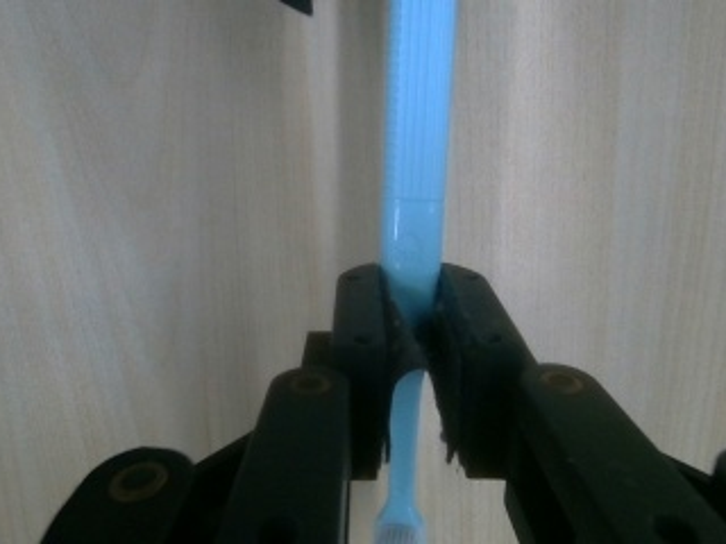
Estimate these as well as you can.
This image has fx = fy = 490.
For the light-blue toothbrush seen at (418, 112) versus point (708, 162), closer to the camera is the light-blue toothbrush seen at (418, 112).
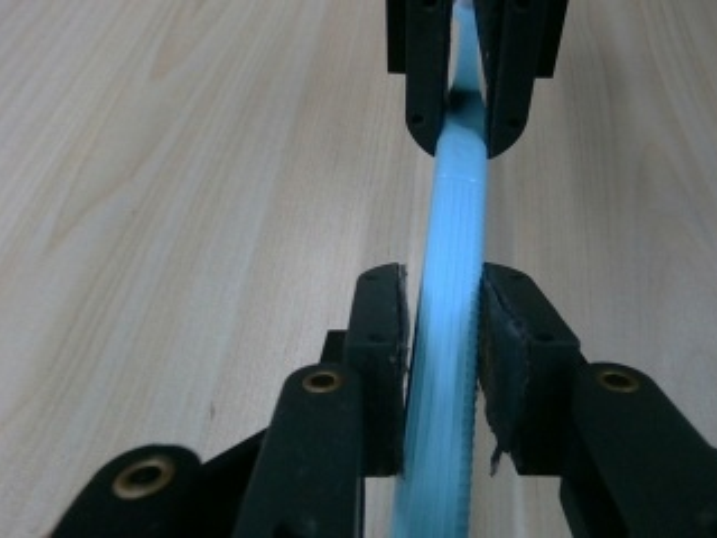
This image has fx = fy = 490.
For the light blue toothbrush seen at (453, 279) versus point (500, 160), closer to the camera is the light blue toothbrush seen at (453, 279).
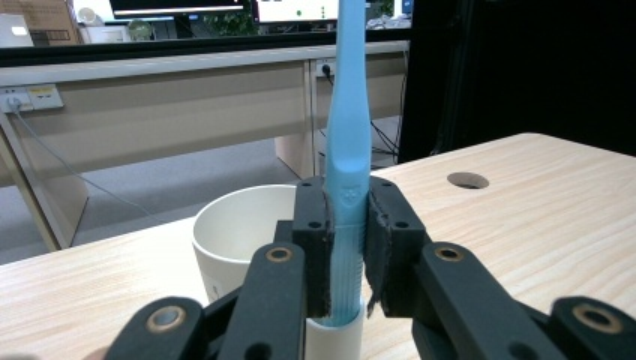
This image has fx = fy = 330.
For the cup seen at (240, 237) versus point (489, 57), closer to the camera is the cup seen at (240, 237).
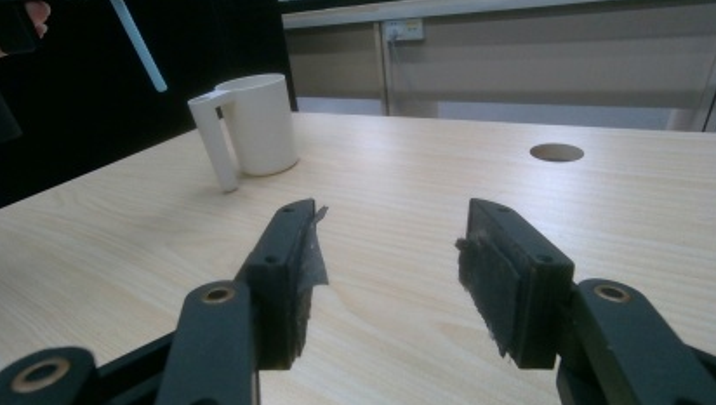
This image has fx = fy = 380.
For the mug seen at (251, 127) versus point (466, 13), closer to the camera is the mug seen at (251, 127).
